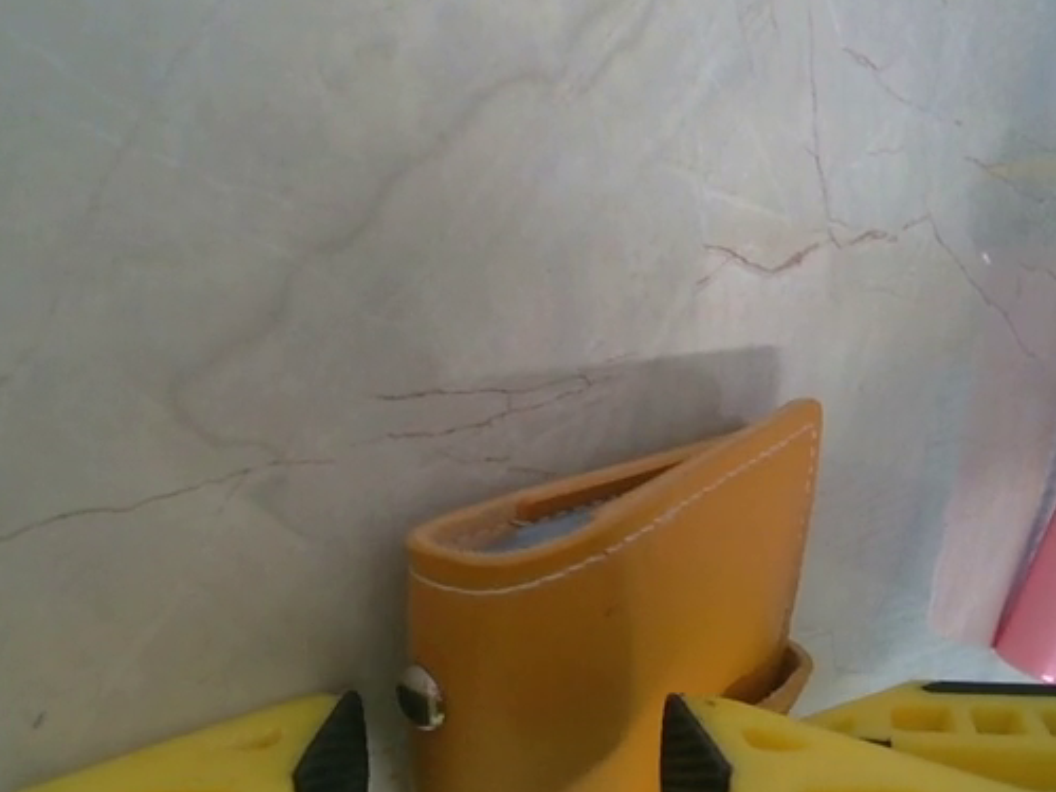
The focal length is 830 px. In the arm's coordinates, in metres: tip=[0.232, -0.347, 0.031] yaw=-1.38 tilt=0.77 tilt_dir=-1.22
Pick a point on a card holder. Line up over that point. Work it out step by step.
Card holder: pixel (583, 718)
Going straight down, the gripper lands at: (513, 738)
Gap right in the picture: about 0.006 m
Gap up in the picture: about 0.001 m
Picture right, in the arm's axes = (cos(yaw), sin(yaw)) = (cos(-1.38), sin(-1.38)) = (0.190, -0.982)
Picture up, in the arm's axes = (-sin(yaw), cos(yaw)) = (0.982, 0.190)
Move = gap right * picture right + gap up * picture up = 0.006 * (0.190, -0.982) + 0.001 * (0.982, 0.190) = (0.002, -0.006) m
New position = tip + move = (0.232, -0.347) + (0.002, -0.006) = (0.234, -0.353) m
Distance to move = sqrt(0.002^2 + (-0.006)^2) = 0.006 m
Lined up already (within 0.02 m)? 0.006 < 0.02, so yes
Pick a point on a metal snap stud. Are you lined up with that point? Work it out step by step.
Metal snap stud: pixel (420, 697)
Going straight down, the gripper lands at: (513, 738)
Gap right in the picture: about -0.011 m
Gap up in the picture: about 0.009 m
Picture right, in the arm's axes = (cos(yaw), sin(yaw)) = (cos(-1.38), sin(-1.38)) = (0.190, -0.982)
Picture up, in the arm's axes = (-sin(yaw), cos(yaw)) = (0.982, 0.190)
Move = gap right * picture right + gap up * picture up = -0.011 * (0.190, -0.982) + 0.009 * (0.982, 0.190) = (0.007, 0.013) m
New position = tip + move = (0.232, -0.347) + (0.007, 0.013) = (0.239, -0.334) m
Distance to move = sqrt(0.007^2 + 0.013^2) = 0.015 m
Lined up (within 0.02 m)? 0.015 < 0.02, so yes
